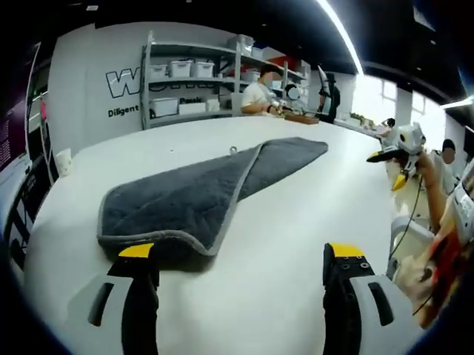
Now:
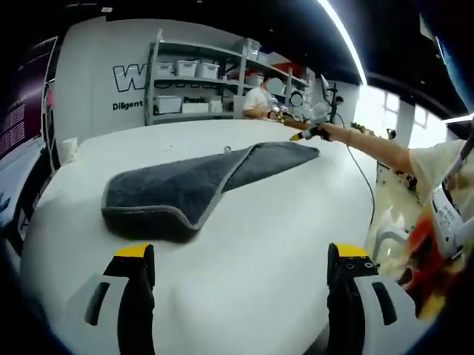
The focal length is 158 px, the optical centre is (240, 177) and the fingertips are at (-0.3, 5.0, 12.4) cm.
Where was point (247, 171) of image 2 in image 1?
[260, 175]
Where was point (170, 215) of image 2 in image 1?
[180, 241]
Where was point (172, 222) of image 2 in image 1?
[182, 249]
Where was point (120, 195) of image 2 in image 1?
[118, 216]
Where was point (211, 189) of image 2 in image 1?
[224, 201]
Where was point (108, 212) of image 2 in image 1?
[105, 242]
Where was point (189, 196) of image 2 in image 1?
[200, 211]
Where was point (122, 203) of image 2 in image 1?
[120, 228]
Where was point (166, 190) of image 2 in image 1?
[171, 206]
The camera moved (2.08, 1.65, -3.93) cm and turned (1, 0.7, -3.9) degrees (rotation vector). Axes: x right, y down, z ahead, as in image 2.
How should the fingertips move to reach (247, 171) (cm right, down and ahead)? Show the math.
In image 1: (260, 175)
Lens distortion: small
Without the rotation = (260, 175) rotated by (-1, -0.7, 3.9) degrees = (258, 179)
Shift in x = 258 − 247 = 11 px
Pixels from centre = 258 − 240 = 18 px
Depth = (focal length × move right − pixels from centre × move ahead) / shift = (158 × 2.08 − 18 × (-3.93)) / 11 = (328.64 − (-70.74)) / 11 = 399.38 / 11 = 36.3 cm
Right of the camera = (x − centre x) × depth / focal length = (247 − 240) × 36.3 / 158 = 1.6 cm
Down from the camera = (y − centre y) × depth / focal length = (171 − 177) × 36.3 / 158 = -1.4 cm
Offset = (right, down, depth) − fingertips = (1.6, -1.4, 36.3) − (-0.3, 5.0, 12.4) = (1.9, -6.4, 23.9) cm
Would closing now pinch that exact spot? no
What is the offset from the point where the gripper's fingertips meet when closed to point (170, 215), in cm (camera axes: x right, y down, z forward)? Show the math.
In image 1: (180, 241)
Lens distortion: too large to triangulate
Depth by eye ≈ 18.7 cm
Right of the camera ≈ -9.1 cm
Down from the camera ≈ 5.0 cm
Offset = (right, down, depth) − fingertips = (-9.1, 5.0, 18.7) − (-0.3, 5.0, 12.4) = (-8.8, 0.0, 6.3) cm
Would closing now pinch that exact spot? no
